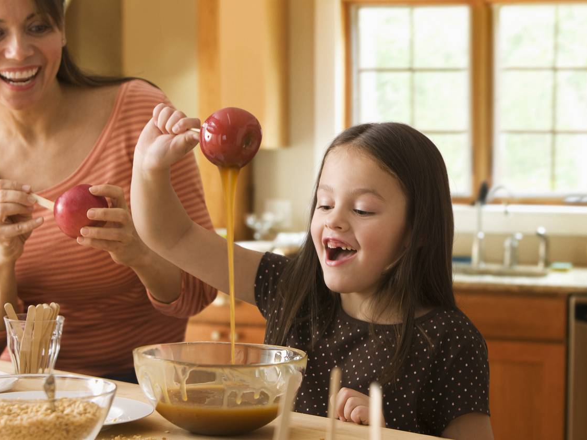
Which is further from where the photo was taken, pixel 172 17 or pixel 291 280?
pixel 172 17

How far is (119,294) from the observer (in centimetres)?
171

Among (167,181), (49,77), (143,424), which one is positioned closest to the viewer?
(143,424)

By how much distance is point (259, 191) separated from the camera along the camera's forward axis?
4056 millimetres

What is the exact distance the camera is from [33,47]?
1.62m

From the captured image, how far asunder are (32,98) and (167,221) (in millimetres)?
424

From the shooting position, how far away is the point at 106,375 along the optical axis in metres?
1.69

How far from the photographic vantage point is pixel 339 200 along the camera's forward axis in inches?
56.1

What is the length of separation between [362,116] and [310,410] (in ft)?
9.19

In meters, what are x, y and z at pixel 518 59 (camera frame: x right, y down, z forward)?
(1.02, -0.73, 3.86)

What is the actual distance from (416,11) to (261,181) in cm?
107

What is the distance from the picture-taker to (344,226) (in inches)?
55.1

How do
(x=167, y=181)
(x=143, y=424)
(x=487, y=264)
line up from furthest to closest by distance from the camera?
(x=487, y=264) > (x=167, y=181) > (x=143, y=424)

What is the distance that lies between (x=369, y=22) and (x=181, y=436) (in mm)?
3235

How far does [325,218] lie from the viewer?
4.70ft

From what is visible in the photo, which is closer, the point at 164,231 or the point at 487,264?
the point at 164,231

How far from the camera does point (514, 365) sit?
10.2 ft

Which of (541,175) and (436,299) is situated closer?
(436,299)

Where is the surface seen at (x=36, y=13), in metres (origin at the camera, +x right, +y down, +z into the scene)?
(-0.49, -0.39, 1.61)

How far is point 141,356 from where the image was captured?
1038 millimetres

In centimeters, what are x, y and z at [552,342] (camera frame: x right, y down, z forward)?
(92, 44, 306)

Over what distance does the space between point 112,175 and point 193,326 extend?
177cm

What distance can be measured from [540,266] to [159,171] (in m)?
2.50
